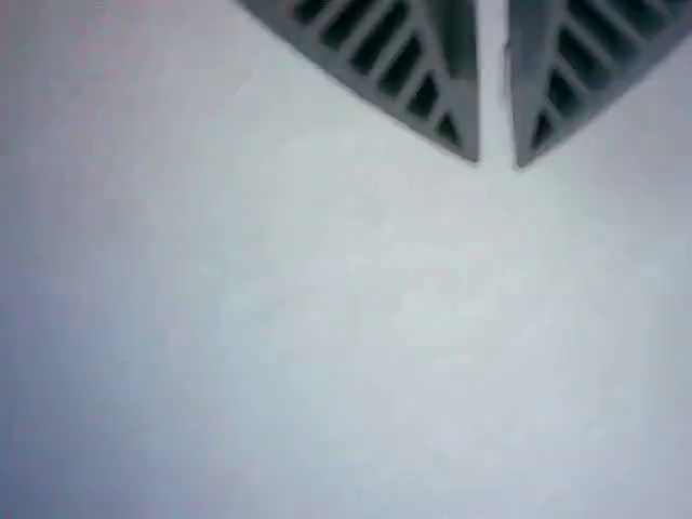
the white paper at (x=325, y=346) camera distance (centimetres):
16.3
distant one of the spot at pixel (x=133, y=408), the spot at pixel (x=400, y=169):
spot at pixel (x=400, y=169)
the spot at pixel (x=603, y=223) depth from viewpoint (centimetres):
17.1
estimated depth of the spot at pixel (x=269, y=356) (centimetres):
16.3
